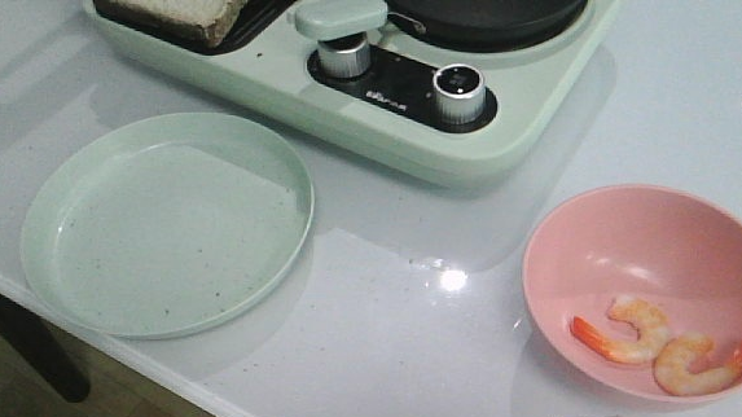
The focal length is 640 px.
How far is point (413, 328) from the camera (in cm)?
38.8
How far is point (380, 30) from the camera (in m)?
0.447
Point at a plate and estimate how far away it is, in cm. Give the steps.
Position in the image: (174, 220)
Opposite edges: (25, 274), (310, 179)
Apparent size = sqrt((310 - 25)^2 + (274 - 179)^2) = 300 px
Real size ≈ 18.4 cm
Depth = focal length * real size / apparent size = 640 * 18.4 / 300 = 39.3 cm
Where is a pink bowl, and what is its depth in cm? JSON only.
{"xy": [658, 245], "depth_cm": 37.8}
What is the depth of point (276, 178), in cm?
44.8
